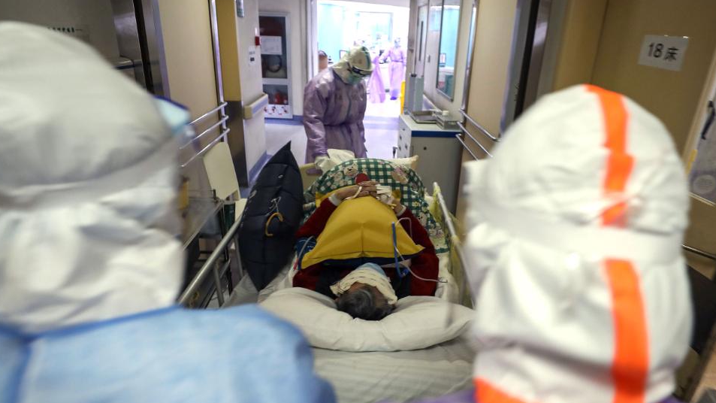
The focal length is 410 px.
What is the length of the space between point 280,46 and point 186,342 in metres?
7.32

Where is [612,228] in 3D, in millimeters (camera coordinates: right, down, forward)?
(320, 34, 514)

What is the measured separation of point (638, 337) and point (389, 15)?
11851mm

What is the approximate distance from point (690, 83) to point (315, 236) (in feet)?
5.50

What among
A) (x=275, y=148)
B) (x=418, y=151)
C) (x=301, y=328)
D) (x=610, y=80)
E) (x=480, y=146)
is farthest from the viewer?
(x=275, y=148)

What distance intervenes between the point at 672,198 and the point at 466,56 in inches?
131

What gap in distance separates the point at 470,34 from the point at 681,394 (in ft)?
9.30

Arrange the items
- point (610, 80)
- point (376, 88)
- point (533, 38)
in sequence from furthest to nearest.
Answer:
point (376, 88) → point (533, 38) → point (610, 80)

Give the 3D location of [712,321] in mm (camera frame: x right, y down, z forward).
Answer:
(1103, 373, 1275)

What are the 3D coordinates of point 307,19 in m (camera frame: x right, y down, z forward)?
(-0.87, -3.13, 7.03)

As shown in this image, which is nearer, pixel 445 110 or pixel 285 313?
pixel 285 313

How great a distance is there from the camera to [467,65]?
344 cm

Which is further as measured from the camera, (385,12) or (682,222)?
(385,12)

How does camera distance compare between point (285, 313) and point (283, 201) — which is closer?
point (285, 313)

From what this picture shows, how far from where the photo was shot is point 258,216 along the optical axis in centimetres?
199

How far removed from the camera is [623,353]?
50cm

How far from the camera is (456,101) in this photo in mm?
4022

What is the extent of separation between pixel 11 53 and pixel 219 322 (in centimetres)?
49

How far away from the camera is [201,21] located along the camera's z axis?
10.6 feet

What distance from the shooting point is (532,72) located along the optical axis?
228 cm

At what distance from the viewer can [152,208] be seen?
65 centimetres

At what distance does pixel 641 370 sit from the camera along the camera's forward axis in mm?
505

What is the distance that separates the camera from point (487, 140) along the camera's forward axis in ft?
9.75
